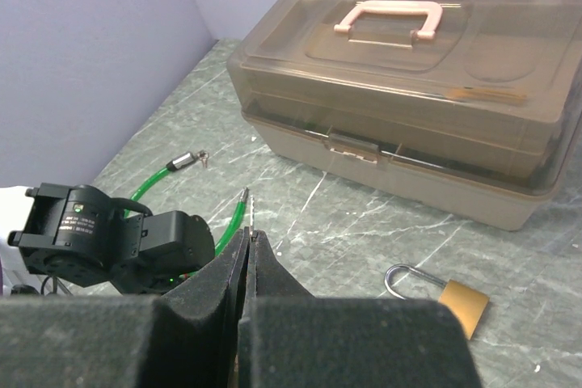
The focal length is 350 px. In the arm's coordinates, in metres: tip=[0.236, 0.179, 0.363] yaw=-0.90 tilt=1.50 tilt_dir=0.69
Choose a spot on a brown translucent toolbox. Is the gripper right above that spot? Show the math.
Brown translucent toolbox: at (420, 96)
Where the gripper would land: (366, 371)
Error right in the image ≈ 0.118 m
Error up in the image ≈ 0.214 m
Image right, in the arm's axes = (cos(yaw), sin(yaw)) = (cos(-0.90), sin(-0.90)) = (0.622, -0.783)
Image up, in the arm's axes = (-sin(yaw), cos(yaw)) = (0.783, 0.622)
Move = error right × image right + error up × image up = 0.118 × (0.622, -0.783) + 0.214 × (0.783, 0.622) = (0.241, 0.041) m
Goal = tip + move = (0.236, 0.179) + (0.241, 0.041) = (0.477, 0.220) m
Length of the move = √(0.241² + 0.041²) = 0.244 m
Lined up (within 0.02 m)? 0.244 ≥ 0.02, so no
